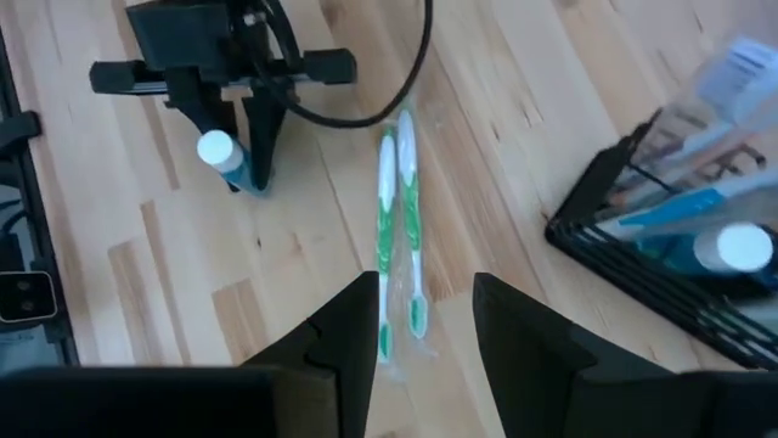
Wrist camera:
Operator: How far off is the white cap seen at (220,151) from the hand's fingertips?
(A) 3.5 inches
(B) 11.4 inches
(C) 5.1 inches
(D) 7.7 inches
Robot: D
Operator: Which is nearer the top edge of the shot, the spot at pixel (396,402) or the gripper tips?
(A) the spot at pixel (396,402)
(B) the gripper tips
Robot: B
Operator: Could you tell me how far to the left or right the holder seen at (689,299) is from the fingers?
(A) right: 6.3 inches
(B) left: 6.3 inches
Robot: A
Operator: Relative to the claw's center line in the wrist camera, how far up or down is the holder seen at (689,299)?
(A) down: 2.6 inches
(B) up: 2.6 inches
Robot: A
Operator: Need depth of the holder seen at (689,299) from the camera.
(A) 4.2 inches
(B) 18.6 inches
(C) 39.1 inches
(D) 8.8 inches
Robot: D
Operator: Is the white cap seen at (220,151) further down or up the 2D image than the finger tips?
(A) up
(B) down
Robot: A
